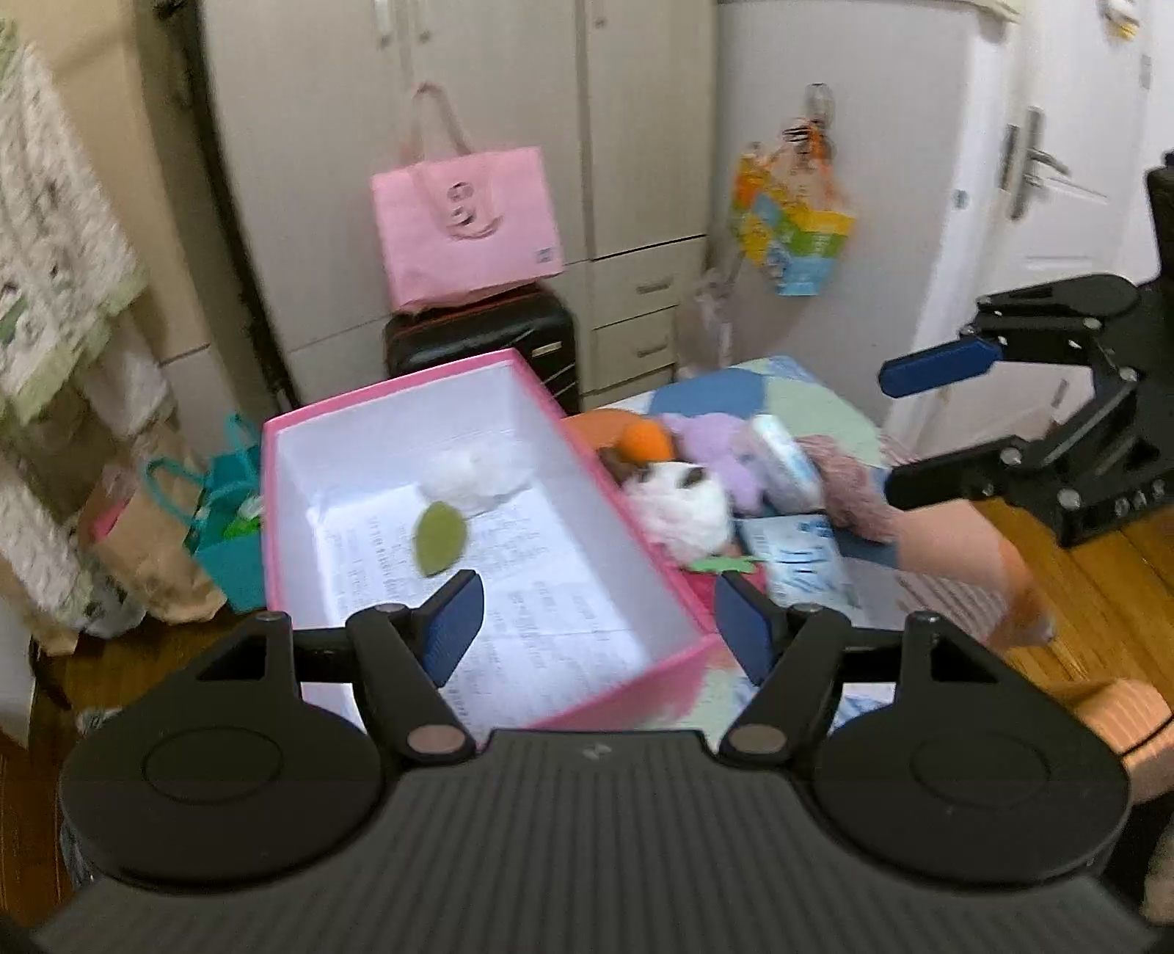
Of the two, the pink box near 344,461 and the pink paper bag near 467,227, which one is farther back?
(A) the pink box (B) the pink paper bag
Answer: B
How far away from the viewer does the green sponge near 442,531 sit?
(A) 71.0 cm (B) 21.4 cm (C) 39.0 cm
Answer: C
What gripper opening do I need for the green sponge near 442,531?
(A) 2.0 cm (B) 4.0 cm (C) 1.0 cm (D) 0.5 cm
Answer: B
What's the distance to the black suitcase near 527,319 from the camera position?
(A) 294.0 cm (B) 97.8 cm (C) 169.6 cm
Answer: B
